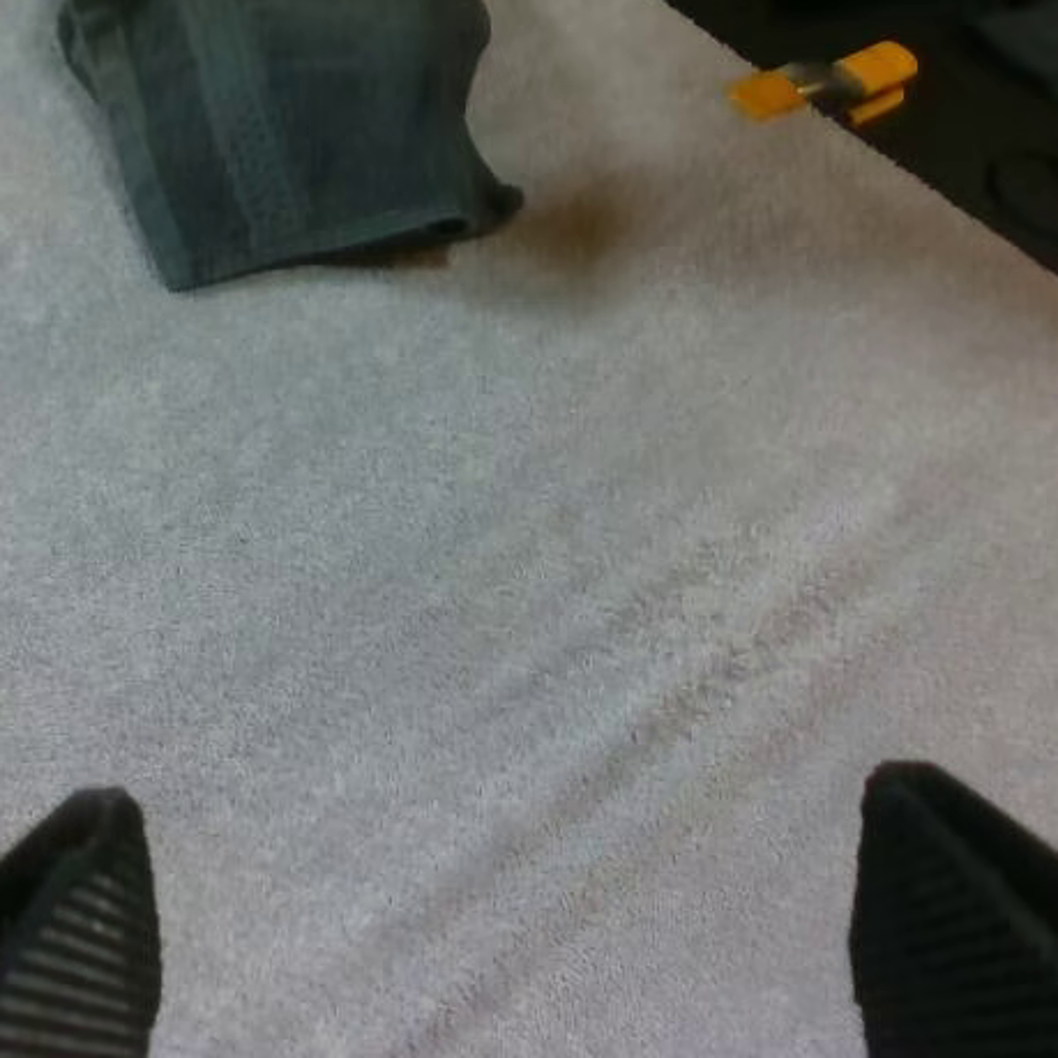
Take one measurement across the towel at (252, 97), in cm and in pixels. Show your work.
Actual size: about 17.7 cm
Opposite edges: (105, 125), (481, 55)
Size in pixels = sqrt((481 - 105)^2 + (125 - 55)^2) = 382 px
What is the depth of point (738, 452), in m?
0.57
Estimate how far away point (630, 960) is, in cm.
43.1
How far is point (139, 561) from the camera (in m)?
0.49
